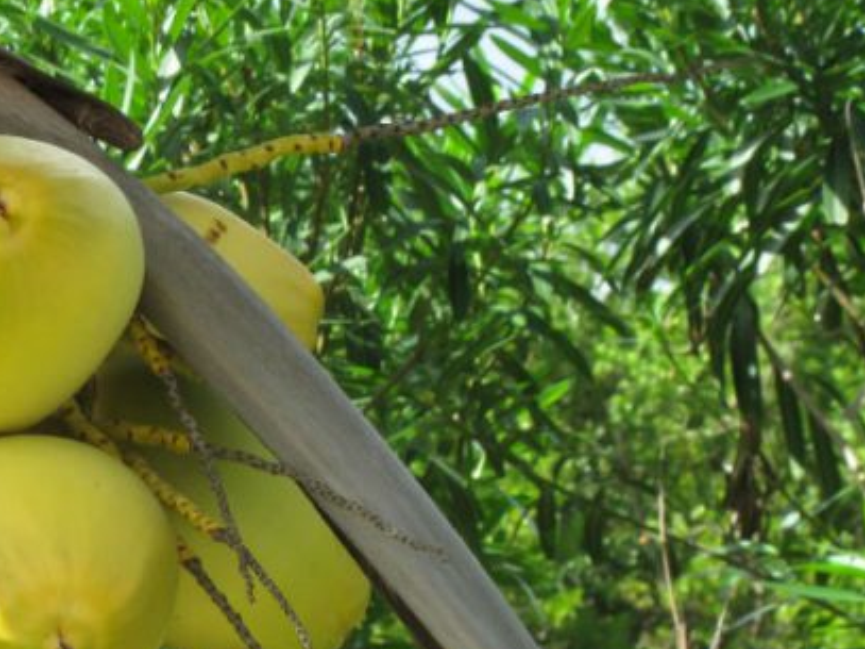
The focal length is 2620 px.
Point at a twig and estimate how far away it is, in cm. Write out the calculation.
Location: (398, 128)
Opposite edges: (147, 184), (734, 60)
Size in the image = √((734 − 147)² + (184 − 60)²) = 600 px
Actual size ≈ 36.8 cm
Distance = focal length × actual size / size in the image = 2620 × 36.8 / 600 = 160.7 cm
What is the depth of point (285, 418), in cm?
142.2
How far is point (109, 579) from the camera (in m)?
1.416
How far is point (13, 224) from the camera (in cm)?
143.5
